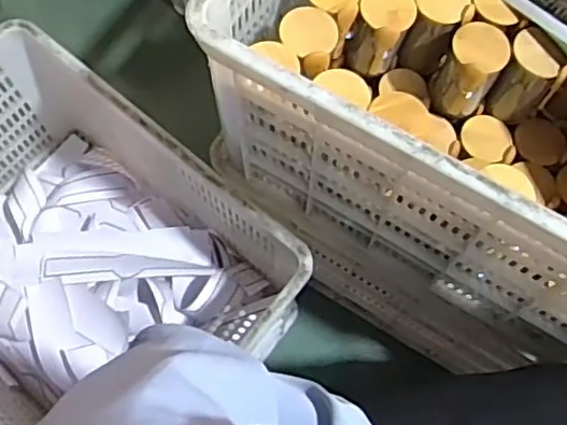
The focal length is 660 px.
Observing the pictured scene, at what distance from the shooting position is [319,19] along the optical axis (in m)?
0.734

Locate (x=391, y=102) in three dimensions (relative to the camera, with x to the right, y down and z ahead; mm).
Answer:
(116, -119, 698)

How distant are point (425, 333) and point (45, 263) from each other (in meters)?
0.649

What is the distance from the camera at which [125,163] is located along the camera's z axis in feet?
4.223

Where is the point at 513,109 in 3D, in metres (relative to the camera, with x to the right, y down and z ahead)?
(0.299, -0.134, 0.837)

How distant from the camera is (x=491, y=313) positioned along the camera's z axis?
2.894ft

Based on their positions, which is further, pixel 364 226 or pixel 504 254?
pixel 364 226

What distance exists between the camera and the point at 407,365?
1184mm

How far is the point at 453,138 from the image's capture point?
832mm

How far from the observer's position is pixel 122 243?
3.933ft

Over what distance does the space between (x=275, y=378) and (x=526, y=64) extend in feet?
1.697

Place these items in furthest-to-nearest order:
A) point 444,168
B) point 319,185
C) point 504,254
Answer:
point 319,185
point 504,254
point 444,168

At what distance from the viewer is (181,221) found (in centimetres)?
126.6

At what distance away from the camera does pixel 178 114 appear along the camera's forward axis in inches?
55.53

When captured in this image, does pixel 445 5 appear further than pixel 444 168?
Yes

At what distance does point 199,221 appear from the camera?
48.44 inches

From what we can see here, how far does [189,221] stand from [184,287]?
0.148 m

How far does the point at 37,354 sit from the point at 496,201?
824 millimetres

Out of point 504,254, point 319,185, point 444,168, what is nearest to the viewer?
point 444,168

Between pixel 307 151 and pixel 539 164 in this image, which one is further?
pixel 539 164

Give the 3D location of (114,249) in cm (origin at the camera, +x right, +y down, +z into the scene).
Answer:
(-29.5, 5.9, 119.7)

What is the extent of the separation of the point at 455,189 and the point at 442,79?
257 millimetres

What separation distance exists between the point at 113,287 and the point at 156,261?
0.082 m
